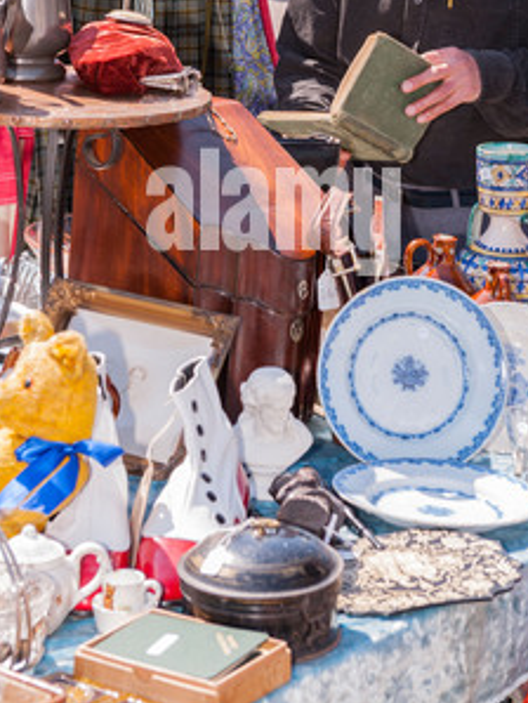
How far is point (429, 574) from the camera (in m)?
1.711
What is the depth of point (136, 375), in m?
2.037
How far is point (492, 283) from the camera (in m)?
2.170
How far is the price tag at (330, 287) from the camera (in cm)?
208.8
